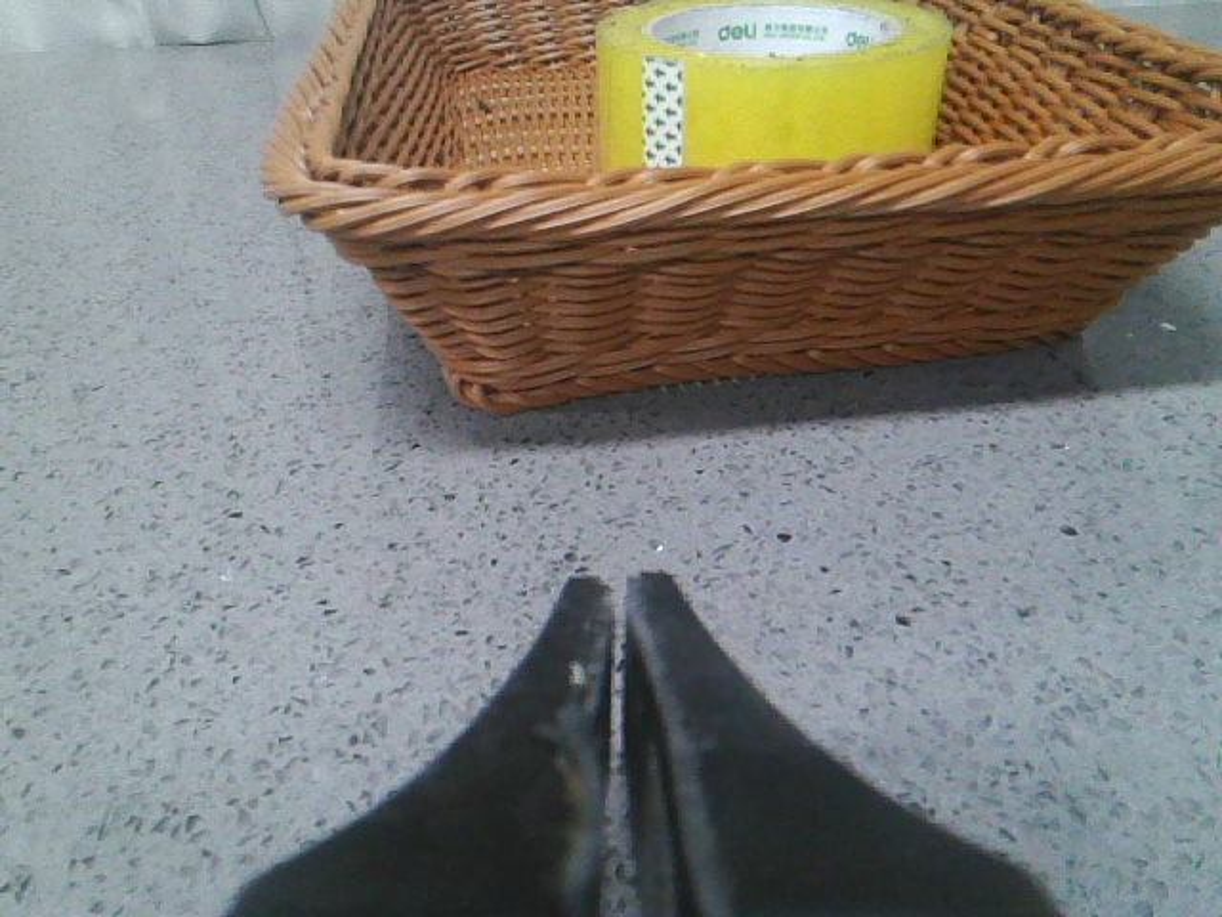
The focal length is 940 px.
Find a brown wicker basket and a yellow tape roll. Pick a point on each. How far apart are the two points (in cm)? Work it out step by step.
Brown wicker basket: pixel (430, 144), depth ≈ 33.3 cm
Yellow tape roll: pixel (722, 81), depth ≈ 26.2 cm
Difference in the image plane ≈ 9.5 cm
Depth difference = 33.3 − 26.2 = 7.1 cm
Straight-line distance = √(difference in the image plane² + depth difference²) = √(9.5² + 7.1²) = 11.9 cm
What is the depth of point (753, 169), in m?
0.186
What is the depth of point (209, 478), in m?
0.220
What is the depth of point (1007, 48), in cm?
31.9
